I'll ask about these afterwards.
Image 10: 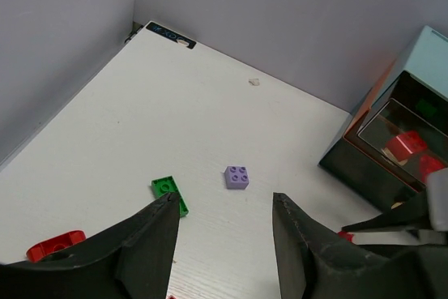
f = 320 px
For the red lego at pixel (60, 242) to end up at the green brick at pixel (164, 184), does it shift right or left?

right

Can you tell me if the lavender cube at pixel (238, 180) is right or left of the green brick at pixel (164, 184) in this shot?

right

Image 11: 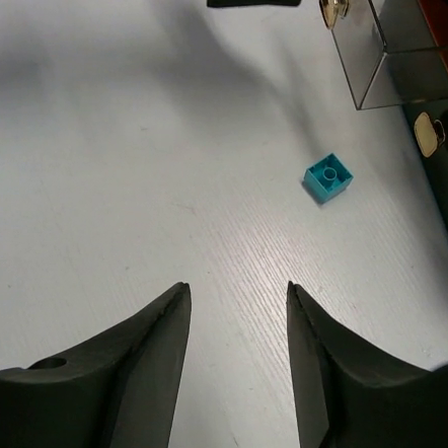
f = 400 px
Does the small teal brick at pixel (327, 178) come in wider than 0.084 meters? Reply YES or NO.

NO

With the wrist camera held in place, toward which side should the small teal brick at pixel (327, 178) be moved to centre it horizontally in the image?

left

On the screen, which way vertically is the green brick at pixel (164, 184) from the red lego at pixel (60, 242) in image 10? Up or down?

up

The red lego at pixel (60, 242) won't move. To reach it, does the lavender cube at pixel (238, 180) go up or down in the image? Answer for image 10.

down

